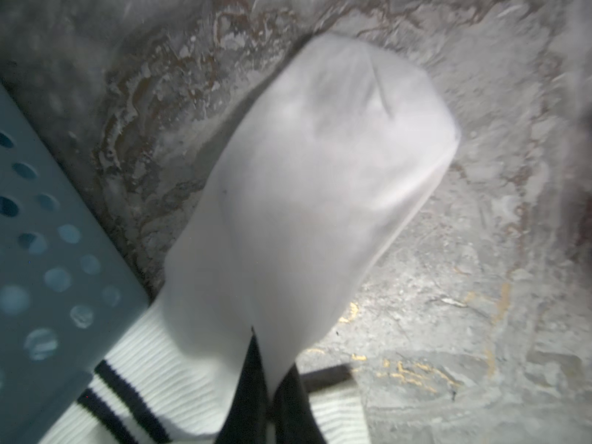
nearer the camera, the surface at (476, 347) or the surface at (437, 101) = surface at (437, 101)
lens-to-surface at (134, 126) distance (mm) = 113
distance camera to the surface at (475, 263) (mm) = 128
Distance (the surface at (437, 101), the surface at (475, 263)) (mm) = 73
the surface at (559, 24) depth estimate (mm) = 113
